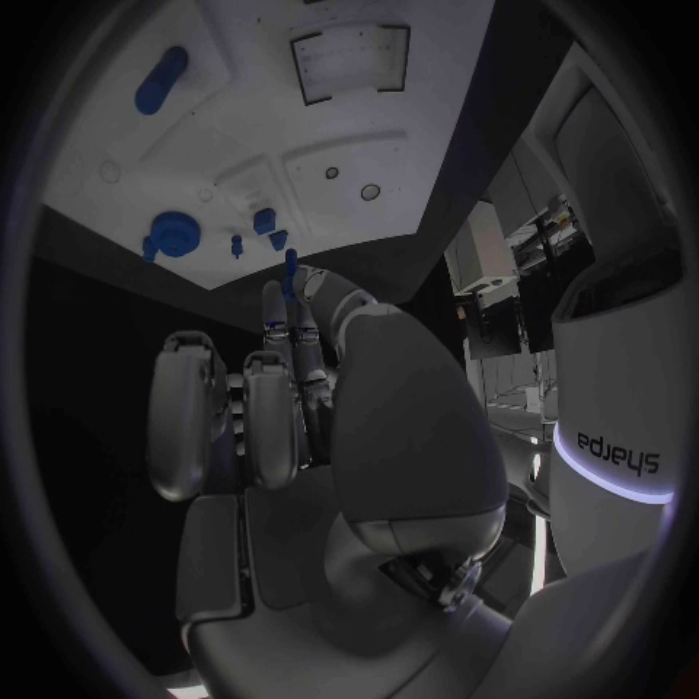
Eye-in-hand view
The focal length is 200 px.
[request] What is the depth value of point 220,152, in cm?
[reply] 11.1
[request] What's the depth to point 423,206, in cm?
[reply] 23.4
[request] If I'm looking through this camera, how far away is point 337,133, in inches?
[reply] 5.0
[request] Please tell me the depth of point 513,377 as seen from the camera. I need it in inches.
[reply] 117.0
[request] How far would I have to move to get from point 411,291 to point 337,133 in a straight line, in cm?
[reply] 52.2
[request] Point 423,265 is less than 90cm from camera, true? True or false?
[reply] True.
